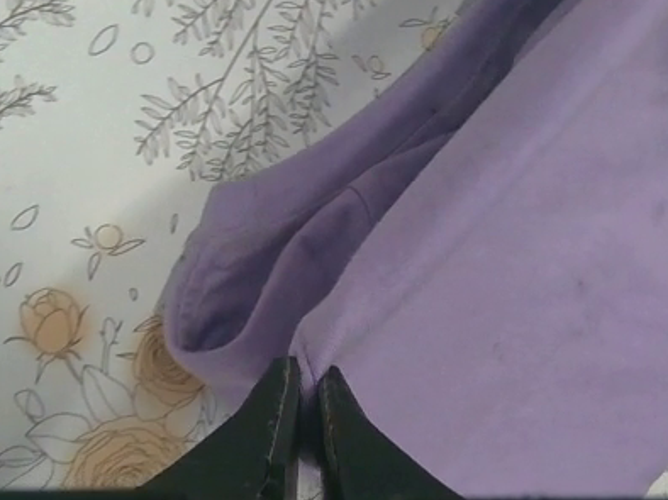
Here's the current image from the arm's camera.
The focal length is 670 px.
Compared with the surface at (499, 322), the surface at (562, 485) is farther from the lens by 4.7cm.
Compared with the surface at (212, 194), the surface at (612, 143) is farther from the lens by 3.8cm.
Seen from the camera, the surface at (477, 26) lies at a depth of 24.4cm.
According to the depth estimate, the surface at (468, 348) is 22.1cm from the camera.
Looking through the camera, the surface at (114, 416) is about 19.9cm away.
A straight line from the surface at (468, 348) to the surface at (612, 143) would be 9.6cm long.
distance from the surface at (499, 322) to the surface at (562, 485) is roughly 9.6cm
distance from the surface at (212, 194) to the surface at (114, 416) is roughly 7.5cm
